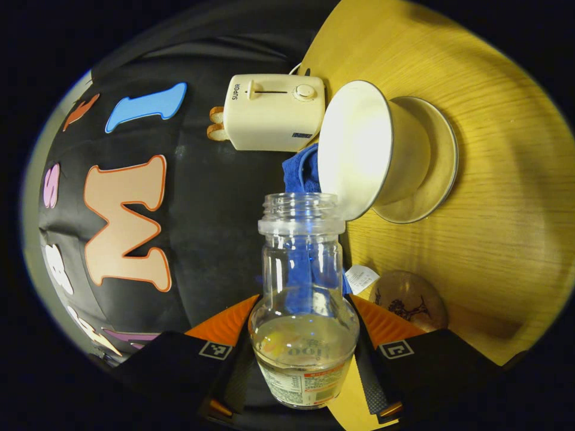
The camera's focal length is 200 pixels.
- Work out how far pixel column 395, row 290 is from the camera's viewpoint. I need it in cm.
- approximately 13.9 cm
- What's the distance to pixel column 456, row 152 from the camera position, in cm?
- approximately 6.8 cm
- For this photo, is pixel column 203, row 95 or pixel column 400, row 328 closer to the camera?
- pixel column 400, row 328
